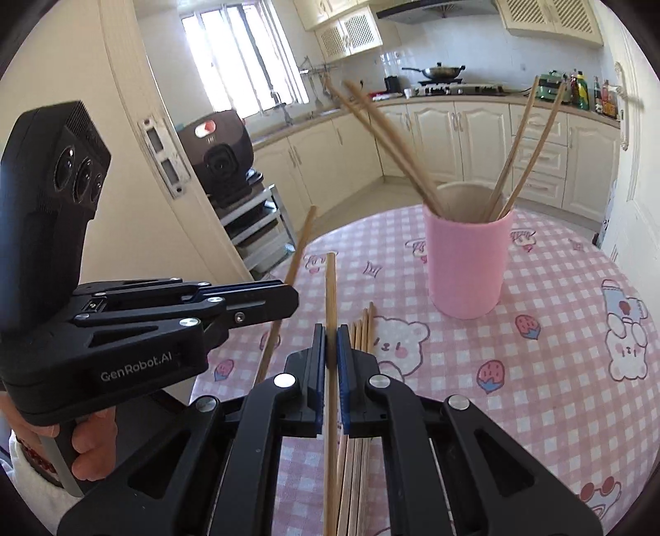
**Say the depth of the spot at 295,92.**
201.8 centimeters

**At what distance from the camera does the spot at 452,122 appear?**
141.9 centimeters

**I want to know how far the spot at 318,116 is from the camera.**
192.4 centimeters

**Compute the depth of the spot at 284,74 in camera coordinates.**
190.1 centimeters

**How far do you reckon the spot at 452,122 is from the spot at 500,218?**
175.5 centimeters

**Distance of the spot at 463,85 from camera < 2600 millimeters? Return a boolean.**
True

